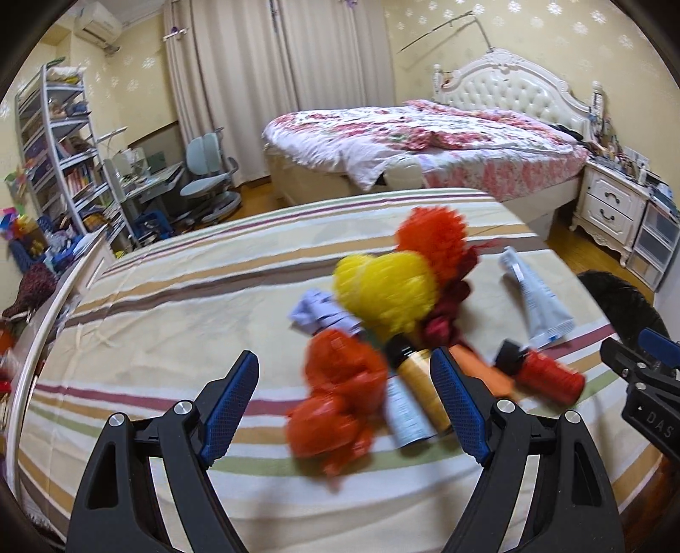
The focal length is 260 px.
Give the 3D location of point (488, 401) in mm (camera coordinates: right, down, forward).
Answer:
(50, 40, 74)

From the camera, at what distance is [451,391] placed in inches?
3.53

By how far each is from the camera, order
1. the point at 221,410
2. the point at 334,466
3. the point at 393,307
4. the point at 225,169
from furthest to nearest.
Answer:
the point at 225,169
the point at 393,307
the point at 334,466
the point at 221,410

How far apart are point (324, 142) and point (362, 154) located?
317 millimetres

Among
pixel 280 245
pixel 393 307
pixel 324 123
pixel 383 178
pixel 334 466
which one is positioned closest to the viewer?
pixel 334 466

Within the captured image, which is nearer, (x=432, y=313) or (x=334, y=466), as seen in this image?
(x=334, y=466)

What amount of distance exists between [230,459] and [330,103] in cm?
307.6

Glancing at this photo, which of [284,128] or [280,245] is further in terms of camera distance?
[284,128]

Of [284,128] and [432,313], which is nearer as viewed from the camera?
[432,313]

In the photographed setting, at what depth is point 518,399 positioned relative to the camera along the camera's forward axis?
128mm

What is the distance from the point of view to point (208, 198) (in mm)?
2227

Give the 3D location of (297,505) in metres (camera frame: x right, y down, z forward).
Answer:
(-0.025, 0.118, 0.102)

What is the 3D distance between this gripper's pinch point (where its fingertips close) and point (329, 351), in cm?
0.7

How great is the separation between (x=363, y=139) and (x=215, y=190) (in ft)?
6.674

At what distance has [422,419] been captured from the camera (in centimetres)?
12.6

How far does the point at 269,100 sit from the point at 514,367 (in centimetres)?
287.9

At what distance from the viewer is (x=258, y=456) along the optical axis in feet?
0.414

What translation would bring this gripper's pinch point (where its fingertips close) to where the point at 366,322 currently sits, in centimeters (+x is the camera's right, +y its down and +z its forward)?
(1.5, -1.2, 3.6)

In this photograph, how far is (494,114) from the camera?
54.30 inches

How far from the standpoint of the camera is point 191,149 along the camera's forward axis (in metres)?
1.844

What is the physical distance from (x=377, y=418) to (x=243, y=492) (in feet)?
0.308

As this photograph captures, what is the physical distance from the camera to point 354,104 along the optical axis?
96.67 inches

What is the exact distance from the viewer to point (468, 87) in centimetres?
178.9

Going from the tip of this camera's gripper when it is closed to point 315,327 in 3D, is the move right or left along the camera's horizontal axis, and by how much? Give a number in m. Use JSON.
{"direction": "left", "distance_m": 0.020}

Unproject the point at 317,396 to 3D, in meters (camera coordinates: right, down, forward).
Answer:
(-0.013, 0.057, 0.126)

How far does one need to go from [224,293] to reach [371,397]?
7.63 inches

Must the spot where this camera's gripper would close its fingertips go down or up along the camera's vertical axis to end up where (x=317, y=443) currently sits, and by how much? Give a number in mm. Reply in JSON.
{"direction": "down", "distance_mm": 43}
